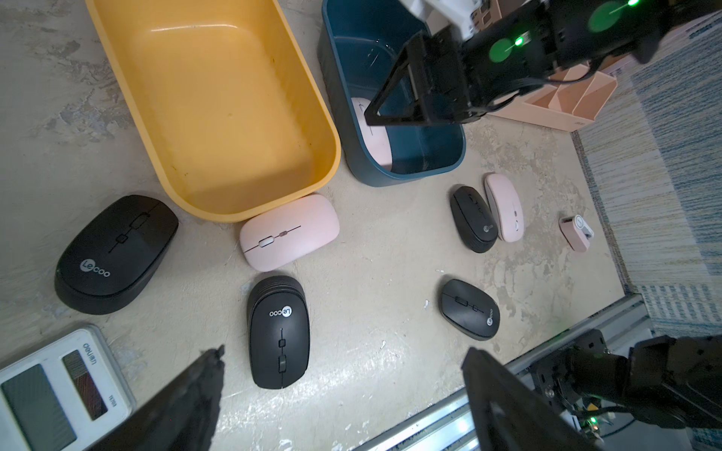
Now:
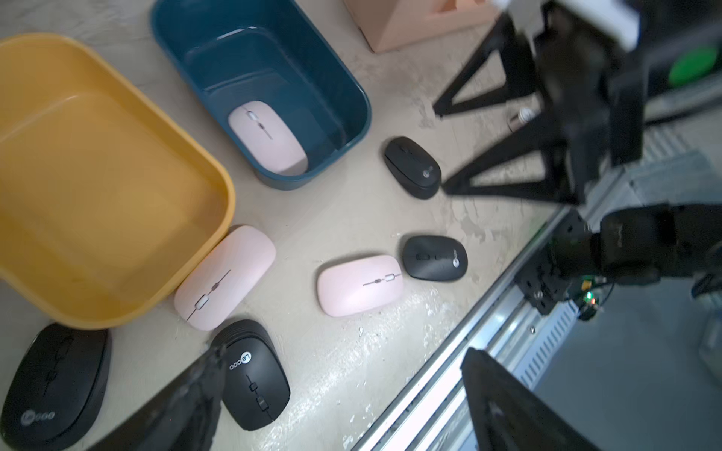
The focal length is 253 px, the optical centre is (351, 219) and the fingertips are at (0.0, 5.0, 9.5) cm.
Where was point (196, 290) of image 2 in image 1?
[265, 229]
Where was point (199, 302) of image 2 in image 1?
[263, 240]
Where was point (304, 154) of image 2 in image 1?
[391, 161]
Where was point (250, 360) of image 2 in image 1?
[289, 316]
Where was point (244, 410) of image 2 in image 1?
[262, 363]
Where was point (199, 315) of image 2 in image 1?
[257, 253]
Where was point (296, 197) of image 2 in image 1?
[369, 194]
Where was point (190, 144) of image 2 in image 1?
[321, 103]
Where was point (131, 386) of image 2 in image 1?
[171, 286]
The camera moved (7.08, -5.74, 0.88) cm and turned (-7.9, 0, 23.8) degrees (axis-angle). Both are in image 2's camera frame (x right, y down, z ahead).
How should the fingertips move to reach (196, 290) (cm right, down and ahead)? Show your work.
Same point in image 1: (265, 229)
Lens distortion: small
With the camera's turn undone = (265, 229) rotated by (7.9, 0, -23.8) degrees = (270, 229)
Shift in x = 270 − 196 = 74 px
Pixels from centre = 270 − 351 = -81 px
Depth = (focal length × move right − pixels from centre × move ahead) / shift = (253 × 7.08 − (-81) × 0.88) / 74 = (1791.24 − (-71.28)) / 74 = 1862.52 / 74 = 25.2 cm
Right of the camera ≈ -15.4 cm
Down from the camera ≈ 6.6 cm
Offset = (right, down, depth) − fingertips = (-15.4, 6.6, 25.2) − (0.0, 5.0, 9.5) = (-15.4, 1.6, 15.7) cm
Between the fingers? no
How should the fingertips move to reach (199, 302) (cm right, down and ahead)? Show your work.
Same point in image 1: (263, 240)
Lens distortion: small
With the camera's turn undone = (263, 240) rotated by (7.9, 0, -23.8) degrees = (273, 239)
Shift in x = 273 − 199 = 74 px
Pixels from centre = 273 − 351 = -78 px
Depth = (focal length × move right − pixels from centre × move ahead) / shift = (253 × 7.08 − (-78) × 0.88) / 74 = (1791.24 − (-68.64)) / 74 = 1859.88 / 74 = 25.1 cm
Right of the camera ≈ -15.1 cm
Down from the camera ≈ 7.7 cm
Offset = (right, down, depth) − fingertips = (-15.1, 7.7, 25.1) − (0.0, 5.0, 9.5) = (-15.1, 2.7, 15.6) cm
Between the fingers? no
